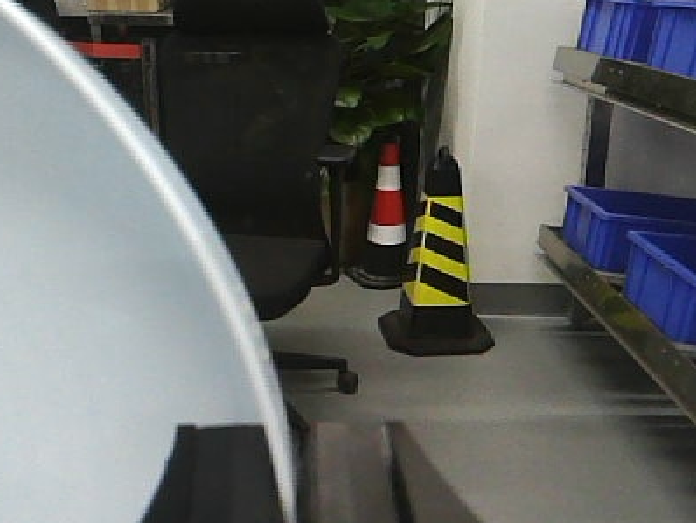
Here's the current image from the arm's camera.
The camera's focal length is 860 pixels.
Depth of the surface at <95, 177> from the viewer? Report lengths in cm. The camera is 14.1 centimetres from the surface at <95, 177>.
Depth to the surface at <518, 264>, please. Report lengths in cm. The depth is 290.9 centimetres.
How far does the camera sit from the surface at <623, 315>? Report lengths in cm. I'd say 216.2 centimetres.
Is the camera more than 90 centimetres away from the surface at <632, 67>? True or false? true
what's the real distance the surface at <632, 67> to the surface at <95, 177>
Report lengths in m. About 2.139 metres apart.
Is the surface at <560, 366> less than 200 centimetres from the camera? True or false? false
